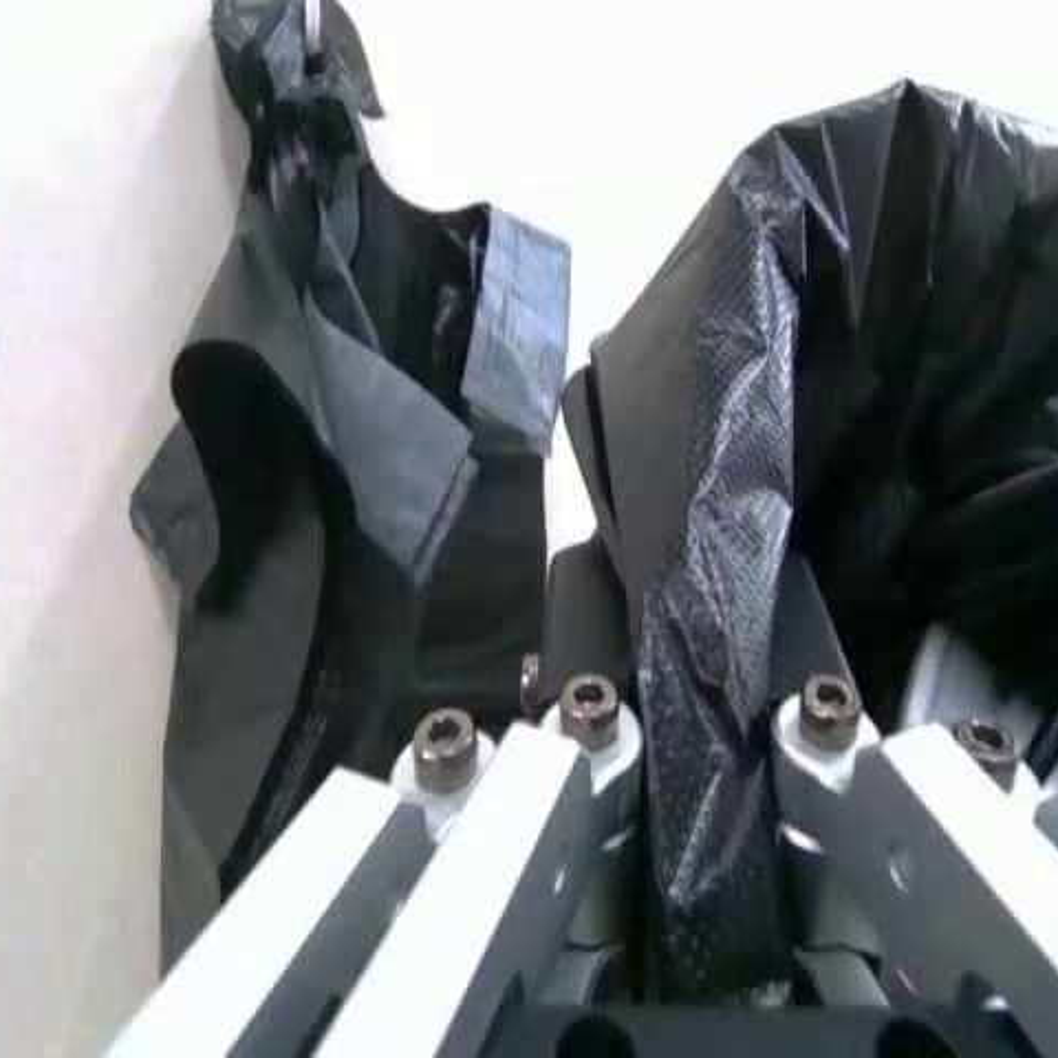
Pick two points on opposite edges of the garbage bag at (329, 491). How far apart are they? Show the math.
True size ≈ 20.5 cm
Edge pixels: (145, 474), (542, 511)
Size in pixels = √((542 − 145)² + (511 − 474)²) = 399 px
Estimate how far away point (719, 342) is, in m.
0.116
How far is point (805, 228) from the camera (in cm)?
12.9
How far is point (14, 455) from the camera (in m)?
0.325
